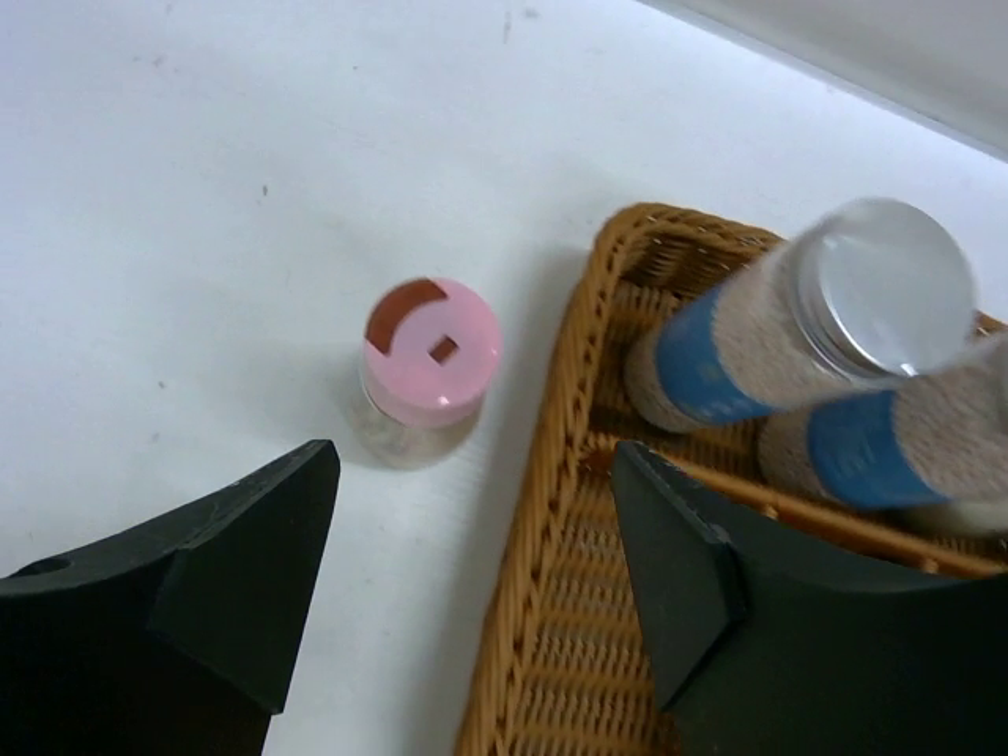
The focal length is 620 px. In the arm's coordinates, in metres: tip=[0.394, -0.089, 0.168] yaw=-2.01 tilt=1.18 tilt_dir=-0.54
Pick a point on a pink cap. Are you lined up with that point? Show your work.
Pink cap: pixel (432, 337)
Going straight down, the gripper lands at: (408, 511)
Error right in the picture ≈ -0.004 m
Error up in the picture ≈ 0.049 m
Picture right, in the arm's axes = (cos(yaw), sin(yaw)) = (cos(-2.01), sin(-2.01)) = (-0.425, -0.905)
Picture up, in the arm's axes = (-sin(yaw), cos(yaw)) = (0.905, -0.425)
Move = error right × picture right + error up × picture up = -0.004 × (-0.425, -0.905) + 0.049 × (0.905, -0.425) = (0.046, -0.017) m
Goal = tip + move = (0.394, -0.089) + (0.046, -0.017) = (0.440, -0.106) m
Length of the move = √(0.046² + (-0.017)²) = 0.049 m
Lined up (within 0.02 m)? 0.049 ≥ 0.02, so no
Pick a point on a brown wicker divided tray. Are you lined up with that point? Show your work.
Brown wicker divided tray: pixel (561, 678)
Going straight down, the gripper lands at: (408, 511)
Error right in the picture ≈ 0.072 m
Error up in the picture ≈ -0.076 m
Picture right, in the arm's axes = (cos(yaw), sin(yaw)) = (cos(-2.01), sin(-2.01)) = (-0.425, -0.905)
Picture up, in the arm's axes = (-sin(yaw), cos(yaw)) = (0.905, -0.425)
Move = error right × picture right + error up × picture up = 0.072 × (-0.425, -0.905) + (-0.076) × (0.905, -0.425) = (-0.099, -0.033) m
Goal = tip + move = (0.394, -0.089) + (-0.099, -0.033) = (0.295, -0.122) m
Length of the move = √((-0.099)² + (-0.033)²) = 0.104 m
Lined up (within 0.02 m)? 0.104 ≥ 0.02, so no
